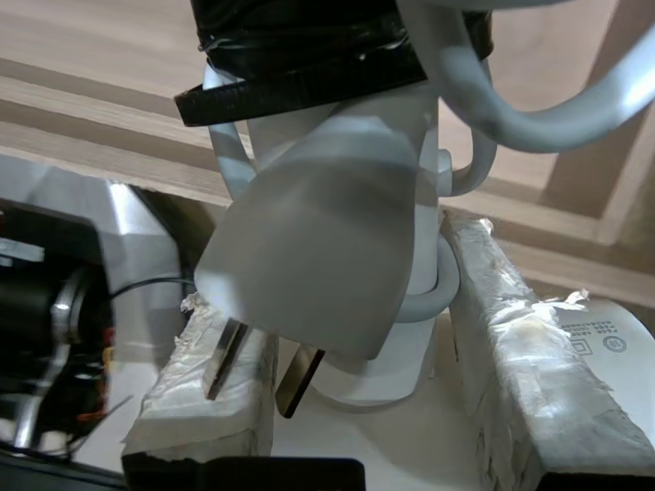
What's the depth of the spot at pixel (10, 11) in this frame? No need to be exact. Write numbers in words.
Forty-six centimetres.
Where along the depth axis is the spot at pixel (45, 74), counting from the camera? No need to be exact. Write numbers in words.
Forty-eight centimetres.
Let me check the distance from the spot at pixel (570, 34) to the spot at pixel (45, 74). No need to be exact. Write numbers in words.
Fifty-one centimetres.
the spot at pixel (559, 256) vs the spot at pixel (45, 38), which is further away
The spot at pixel (45, 38).
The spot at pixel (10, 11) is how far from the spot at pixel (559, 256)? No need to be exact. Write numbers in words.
Fifty-four centimetres.
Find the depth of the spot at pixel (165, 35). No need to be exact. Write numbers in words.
Forty-six centimetres.
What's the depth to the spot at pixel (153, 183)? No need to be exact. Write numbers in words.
Thirty-one centimetres.
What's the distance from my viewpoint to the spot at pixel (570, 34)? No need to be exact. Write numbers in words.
Forty-six centimetres.
